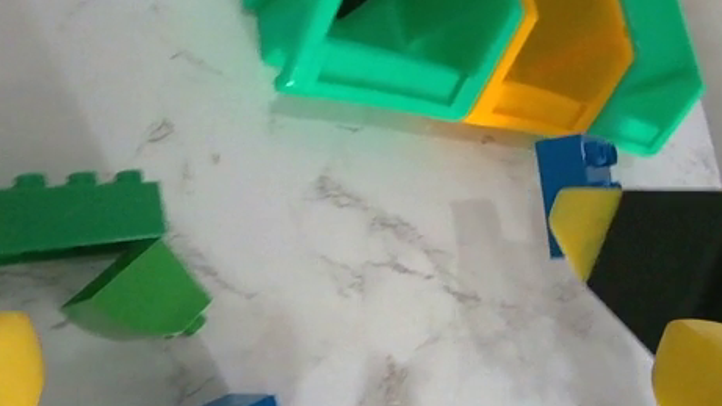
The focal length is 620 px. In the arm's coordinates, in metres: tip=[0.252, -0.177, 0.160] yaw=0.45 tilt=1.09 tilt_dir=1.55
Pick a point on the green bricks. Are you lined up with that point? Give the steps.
Green bricks: pixel (46, 223)
Going straight down, the gripper lands at: (51, 376)
Gap right in the image ≈ -0.018 m
Gap up in the image ≈ 0.042 m
Image right, in the arm's axes = (cos(yaw), sin(yaw)) = (cos(0.45), sin(0.45)) = (0.900, 0.435)
Image up, in the arm's axes = (-sin(yaw), cos(yaw)) = (-0.435, 0.900)
Move = gap right * image right + gap up * image up = -0.018 * (0.900, 0.435) + 0.042 * (-0.435, 0.900) = (-0.034, 0.030) m
Target = tip + move = (0.252, -0.177) + (-0.034, 0.030) = (0.218, -0.147) m
Length of the move = sqrt((-0.034)^2 + 0.030^2) = 0.045 m
Lined up (within 0.02 m)? 0.045 >= 0.02, so no
